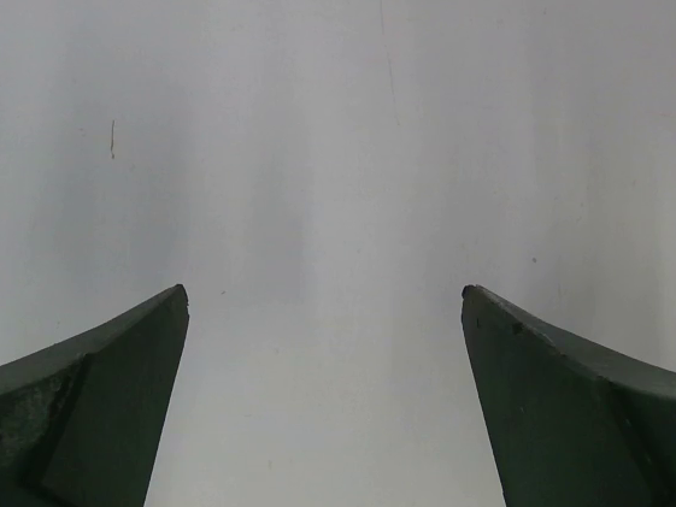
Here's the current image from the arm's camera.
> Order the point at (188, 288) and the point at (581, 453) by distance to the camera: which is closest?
Of the two, the point at (188, 288) and the point at (581, 453), the one nearest the camera is the point at (581, 453).
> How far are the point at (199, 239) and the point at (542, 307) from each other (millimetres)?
The actual distance between the point at (199, 239) and the point at (542, 307) is close to 286 millimetres.
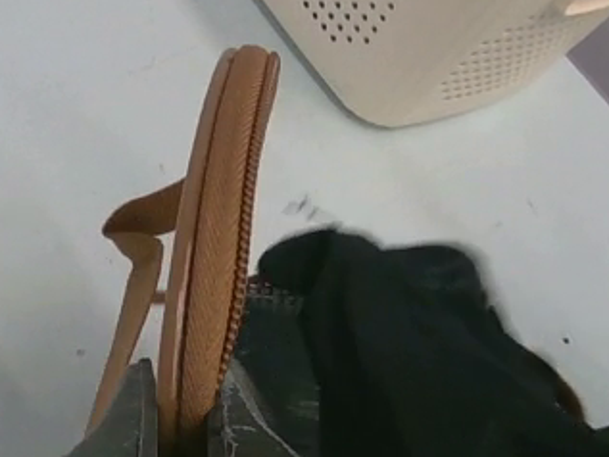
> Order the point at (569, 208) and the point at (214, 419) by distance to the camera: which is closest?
Of the two, the point at (569, 208) and the point at (214, 419), the one nearest the camera is the point at (214, 419).
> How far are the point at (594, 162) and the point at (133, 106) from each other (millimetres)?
The actual distance between the point at (594, 162) and the point at (133, 106) is close to 385 millimetres.
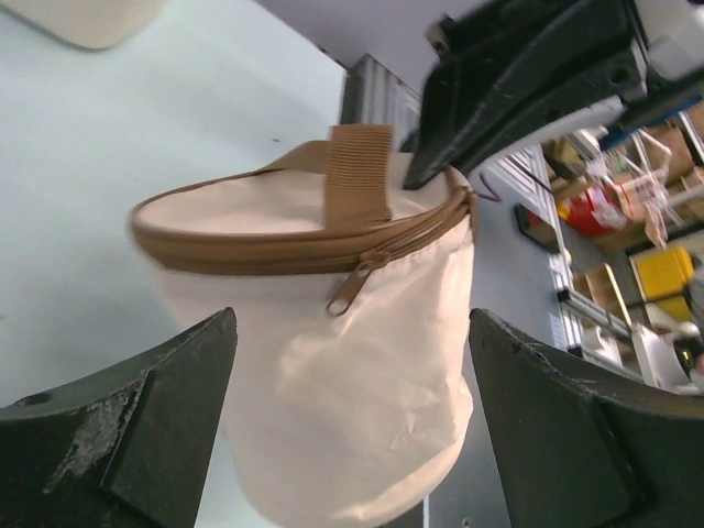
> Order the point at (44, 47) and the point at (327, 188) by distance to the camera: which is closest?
Of the two, the point at (44, 47) and the point at (327, 188), the one nearest the camera is the point at (327, 188).
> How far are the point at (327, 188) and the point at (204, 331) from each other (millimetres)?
The actual distance between the point at (327, 188) and the point at (204, 331) is close to 78 millimetres.
